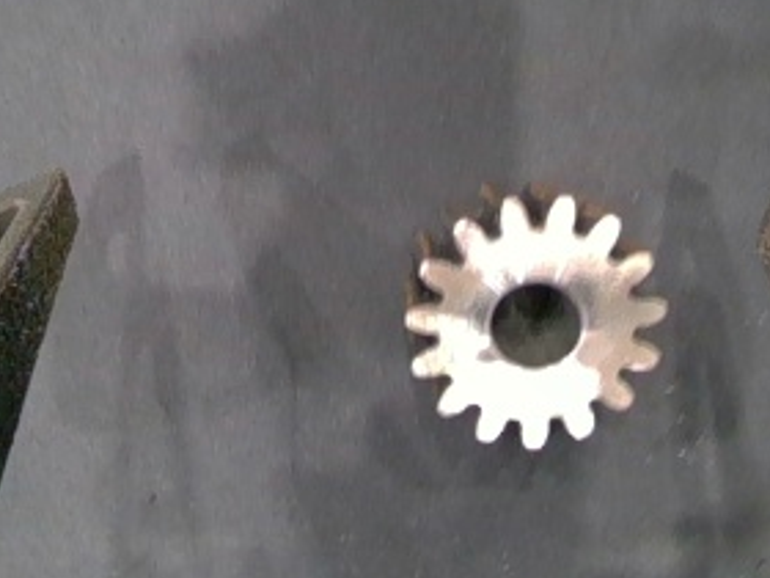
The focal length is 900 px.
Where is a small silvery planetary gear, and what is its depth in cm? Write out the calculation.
Location: (537, 317)
Endpoints: (506, 200), (557, 417)
Apparent size = sqrt((557 - 506)**2 + (417 - 200)**2) = 223 px
Actual size ~ 3.7 cm
Depth = focal length * actual size / apparent size = 900 * 3.7 / 223 = 14.9 cm
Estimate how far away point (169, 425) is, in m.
0.18
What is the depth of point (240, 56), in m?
0.16
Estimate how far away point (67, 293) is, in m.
0.17
